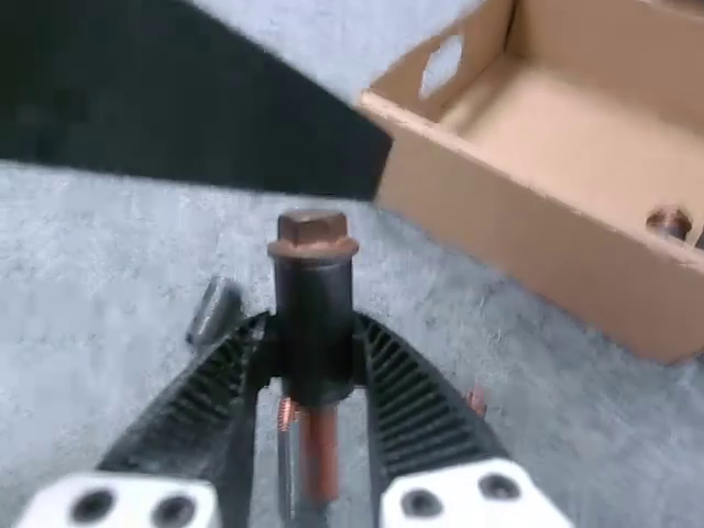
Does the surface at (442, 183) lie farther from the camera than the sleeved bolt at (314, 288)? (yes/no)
yes

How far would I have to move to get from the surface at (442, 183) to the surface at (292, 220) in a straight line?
~5.2 in

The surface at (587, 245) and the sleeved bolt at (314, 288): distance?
~5.4 in

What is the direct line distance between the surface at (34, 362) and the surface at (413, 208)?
~7.9 in

